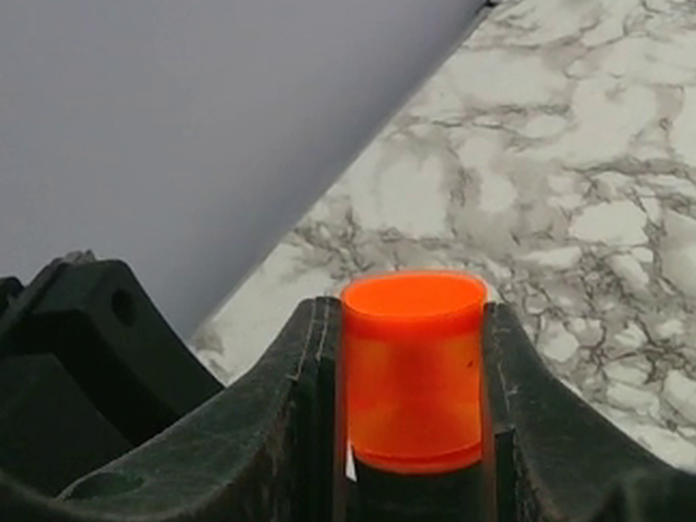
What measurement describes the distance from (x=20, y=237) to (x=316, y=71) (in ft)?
0.939

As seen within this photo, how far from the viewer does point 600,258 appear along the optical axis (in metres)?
0.546

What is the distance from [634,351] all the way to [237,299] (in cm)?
34.7

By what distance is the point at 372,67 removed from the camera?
31.57 inches

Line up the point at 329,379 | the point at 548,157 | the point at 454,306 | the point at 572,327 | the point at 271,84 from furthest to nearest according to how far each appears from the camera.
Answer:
the point at 271,84, the point at 548,157, the point at 572,327, the point at 454,306, the point at 329,379

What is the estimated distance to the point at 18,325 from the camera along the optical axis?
0.172m

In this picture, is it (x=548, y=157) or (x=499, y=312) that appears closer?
(x=499, y=312)

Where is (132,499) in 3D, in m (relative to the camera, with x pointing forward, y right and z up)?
(0.070, -0.017, -0.019)

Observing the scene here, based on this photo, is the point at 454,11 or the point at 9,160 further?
the point at 454,11

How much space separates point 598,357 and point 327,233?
11.09 inches

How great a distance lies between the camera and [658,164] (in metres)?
0.567

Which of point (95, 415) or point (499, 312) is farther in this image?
point (95, 415)

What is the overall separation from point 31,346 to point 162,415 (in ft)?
0.094

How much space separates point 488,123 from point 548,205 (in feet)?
0.398

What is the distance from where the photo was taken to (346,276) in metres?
0.665

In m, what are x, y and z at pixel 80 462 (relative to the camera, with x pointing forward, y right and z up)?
(0.158, -0.047, -0.036)

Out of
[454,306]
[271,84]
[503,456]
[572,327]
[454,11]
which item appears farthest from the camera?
[454,11]

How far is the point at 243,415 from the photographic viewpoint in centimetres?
9.6

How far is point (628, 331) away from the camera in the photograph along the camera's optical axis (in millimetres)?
501

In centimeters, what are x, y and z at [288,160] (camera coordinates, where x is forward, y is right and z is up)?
(77.8, -5.2, 9.3)

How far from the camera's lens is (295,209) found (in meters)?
0.794

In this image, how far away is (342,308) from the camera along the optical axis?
14.4 cm

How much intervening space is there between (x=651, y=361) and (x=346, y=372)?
0.380 meters
